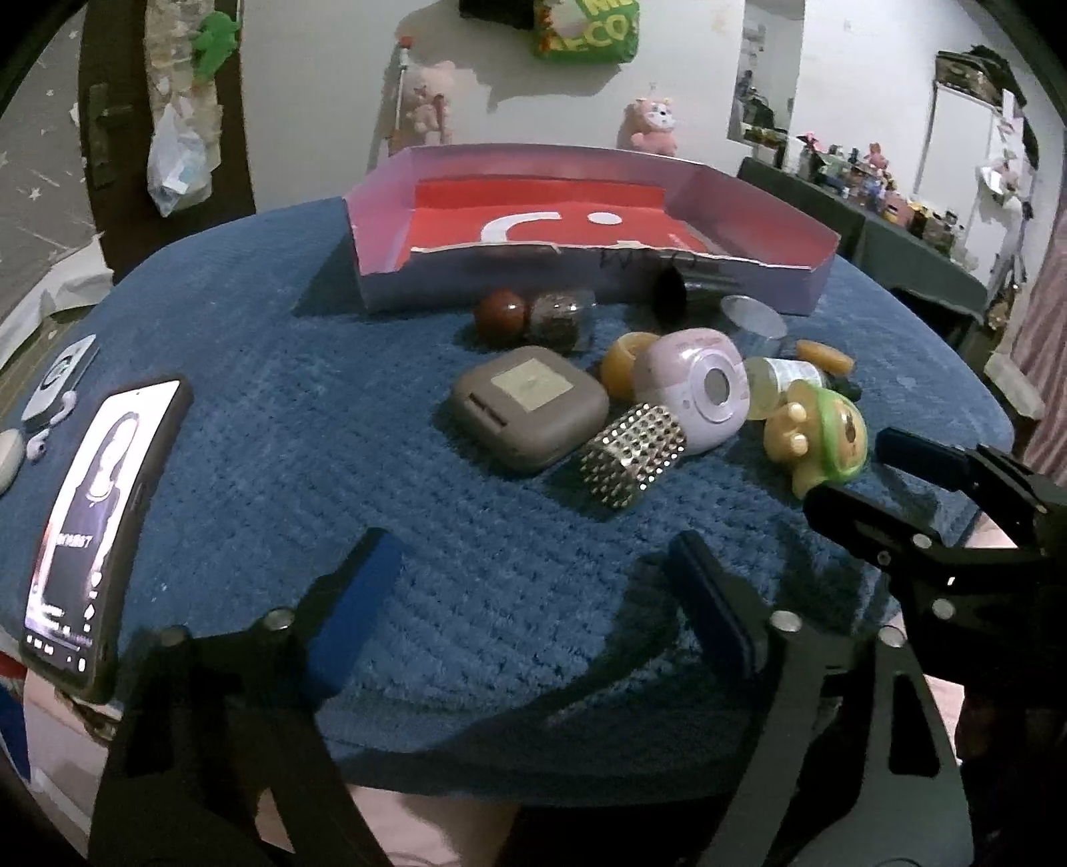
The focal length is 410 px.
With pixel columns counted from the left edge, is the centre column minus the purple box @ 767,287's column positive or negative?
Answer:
Negative.
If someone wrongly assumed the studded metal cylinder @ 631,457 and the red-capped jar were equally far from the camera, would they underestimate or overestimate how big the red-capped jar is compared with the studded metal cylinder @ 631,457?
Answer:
Underestimate.
